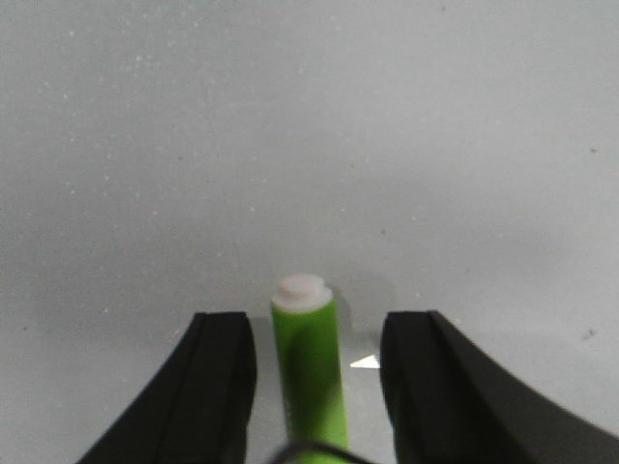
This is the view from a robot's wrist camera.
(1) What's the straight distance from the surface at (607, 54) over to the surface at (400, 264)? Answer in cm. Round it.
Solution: 7 cm
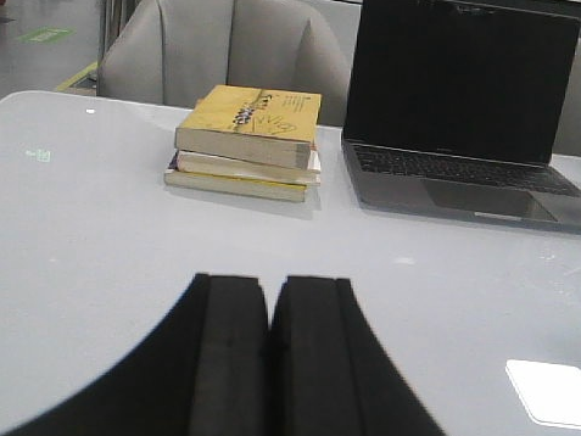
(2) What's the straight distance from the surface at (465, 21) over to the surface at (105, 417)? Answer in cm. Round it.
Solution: 82 cm
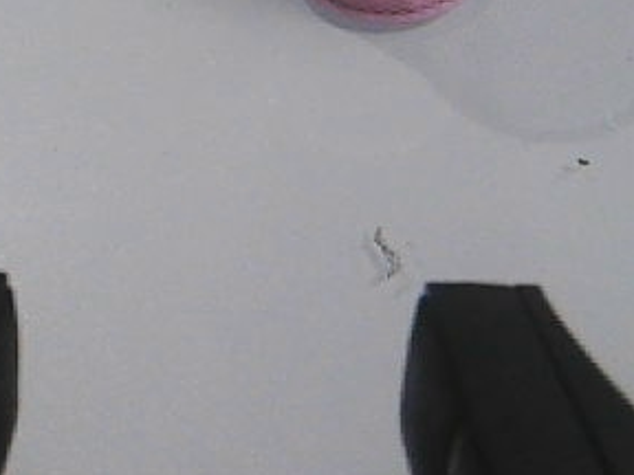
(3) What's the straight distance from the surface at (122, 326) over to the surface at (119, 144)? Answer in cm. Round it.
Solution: 7 cm
